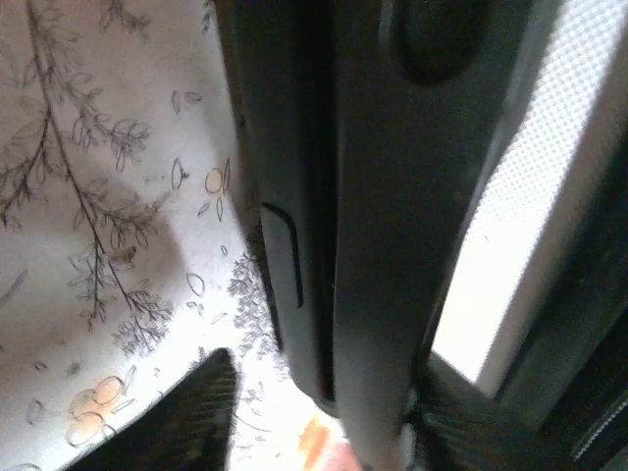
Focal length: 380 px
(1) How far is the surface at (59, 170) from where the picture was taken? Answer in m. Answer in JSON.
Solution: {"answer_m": 0.073}
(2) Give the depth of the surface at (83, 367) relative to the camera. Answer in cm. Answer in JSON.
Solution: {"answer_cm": 9.0}
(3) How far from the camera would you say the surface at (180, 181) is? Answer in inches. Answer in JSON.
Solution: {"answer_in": 3.9}
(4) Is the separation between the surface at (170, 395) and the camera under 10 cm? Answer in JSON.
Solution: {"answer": true}
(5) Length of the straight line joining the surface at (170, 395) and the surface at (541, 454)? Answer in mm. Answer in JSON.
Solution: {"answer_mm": 58}
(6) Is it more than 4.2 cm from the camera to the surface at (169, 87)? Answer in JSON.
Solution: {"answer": true}
